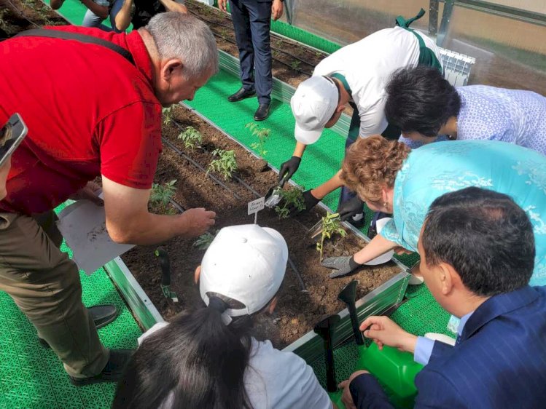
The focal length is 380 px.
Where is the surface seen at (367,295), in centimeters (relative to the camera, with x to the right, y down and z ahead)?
(56, 54, 226)

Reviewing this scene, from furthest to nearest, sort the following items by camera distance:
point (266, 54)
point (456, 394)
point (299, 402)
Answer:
1. point (266, 54)
2. point (299, 402)
3. point (456, 394)

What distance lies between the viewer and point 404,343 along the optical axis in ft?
5.53

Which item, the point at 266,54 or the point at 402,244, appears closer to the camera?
the point at 402,244

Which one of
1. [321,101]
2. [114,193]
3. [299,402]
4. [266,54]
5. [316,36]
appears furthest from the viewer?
[316,36]

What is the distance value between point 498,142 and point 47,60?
184cm

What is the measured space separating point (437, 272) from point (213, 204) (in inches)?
83.5

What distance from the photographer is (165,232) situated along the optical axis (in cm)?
169

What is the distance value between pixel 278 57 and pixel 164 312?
181 inches

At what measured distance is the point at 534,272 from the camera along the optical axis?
155cm

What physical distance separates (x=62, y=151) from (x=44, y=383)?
4.48ft

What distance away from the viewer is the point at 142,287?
235cm

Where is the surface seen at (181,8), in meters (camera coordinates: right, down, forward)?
(-0.86, -1.85, 3.59)

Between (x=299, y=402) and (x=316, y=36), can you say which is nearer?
(x=299, y=402)

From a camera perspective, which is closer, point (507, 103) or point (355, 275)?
point (507, 103)

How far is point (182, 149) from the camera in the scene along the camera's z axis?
142 inches

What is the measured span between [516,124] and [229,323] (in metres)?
1.74

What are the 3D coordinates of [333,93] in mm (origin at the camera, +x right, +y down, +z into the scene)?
(365, -670, 2302)

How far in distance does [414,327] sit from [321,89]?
157 centimetres

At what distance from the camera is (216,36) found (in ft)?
20.9

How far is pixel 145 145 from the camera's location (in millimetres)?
1372

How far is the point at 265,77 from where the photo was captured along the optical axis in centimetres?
423

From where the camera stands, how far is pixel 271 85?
14.1ft
